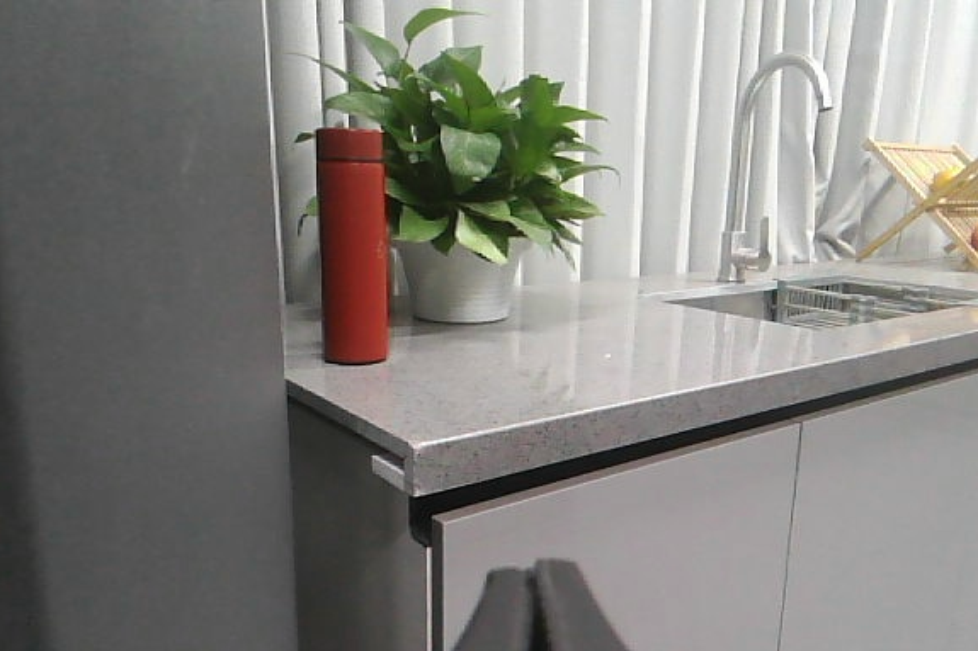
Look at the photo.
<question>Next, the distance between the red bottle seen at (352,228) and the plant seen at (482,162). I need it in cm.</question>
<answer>In the real scene, the red bottle seen at (352,228) and the plant seen at (482,162) are separated by 20.1 cm, point to point.</answer>
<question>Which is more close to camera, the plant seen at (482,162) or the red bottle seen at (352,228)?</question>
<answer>Between the plant seen at (482,162) and the red bottle seen at (352,228), the one closer to the camera is the red bottle.</answer>
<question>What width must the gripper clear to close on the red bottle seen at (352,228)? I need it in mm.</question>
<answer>Side to side, the width of the red bottle seen at (352,228) is about 66 mm.</answer>
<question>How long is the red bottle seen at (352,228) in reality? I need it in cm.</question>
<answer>Measured along its longest side, the red bottle seen at (352,228) is about 22.8 cm.</answer>
